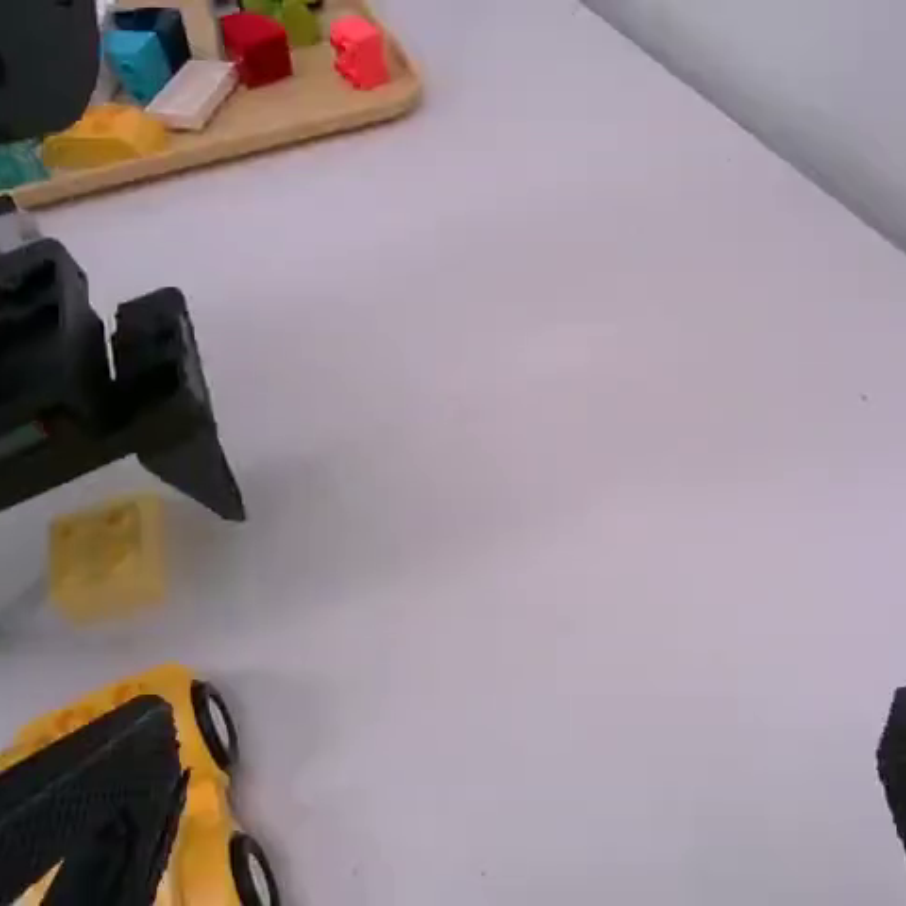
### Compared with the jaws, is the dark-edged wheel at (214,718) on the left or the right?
left

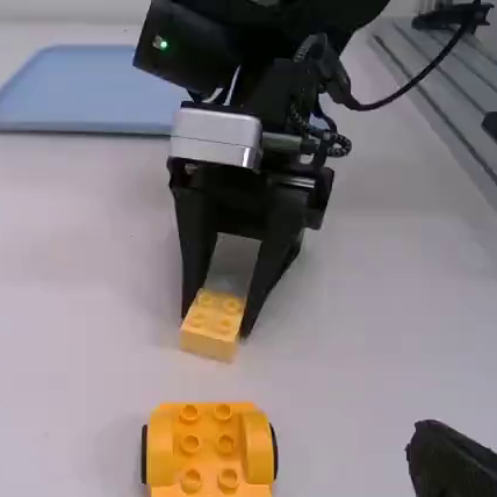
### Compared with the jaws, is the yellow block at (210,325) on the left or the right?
right

